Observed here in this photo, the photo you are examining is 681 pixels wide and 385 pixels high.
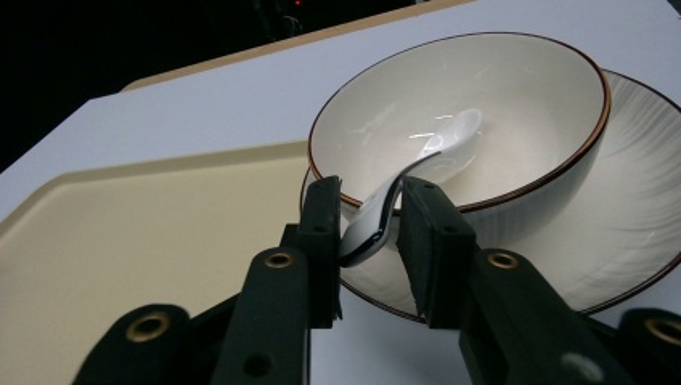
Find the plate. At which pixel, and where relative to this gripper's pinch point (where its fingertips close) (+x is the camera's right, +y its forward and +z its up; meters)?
[643,233], offset (0.111, 0.025, -0.010)

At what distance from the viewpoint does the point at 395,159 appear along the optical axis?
0.621 feet

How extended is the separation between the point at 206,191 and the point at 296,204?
0.313 ft

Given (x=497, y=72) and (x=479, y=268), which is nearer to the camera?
(x=479, y=268)

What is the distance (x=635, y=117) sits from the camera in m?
0.165

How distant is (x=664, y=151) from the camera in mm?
149

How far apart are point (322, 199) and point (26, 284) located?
326mm

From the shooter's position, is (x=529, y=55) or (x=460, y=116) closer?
(x=529, y=55)

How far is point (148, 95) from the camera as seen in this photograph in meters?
0.523

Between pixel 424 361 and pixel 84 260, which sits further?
pixel 84 260

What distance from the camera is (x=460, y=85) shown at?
0.592ft

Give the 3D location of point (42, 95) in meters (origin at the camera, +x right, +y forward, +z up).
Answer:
(-0.776, 0.905, 0.253)

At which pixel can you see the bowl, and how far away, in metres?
(513,89), 0.166 metres

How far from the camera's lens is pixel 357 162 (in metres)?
0.177

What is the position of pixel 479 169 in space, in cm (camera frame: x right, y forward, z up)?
(7.4, 18.5, 1.2)

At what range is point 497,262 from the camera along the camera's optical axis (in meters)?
0.072

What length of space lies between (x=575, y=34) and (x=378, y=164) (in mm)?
218

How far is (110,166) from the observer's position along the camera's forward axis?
365mm

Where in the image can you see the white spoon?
[434,148]

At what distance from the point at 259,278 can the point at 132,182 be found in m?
0.340
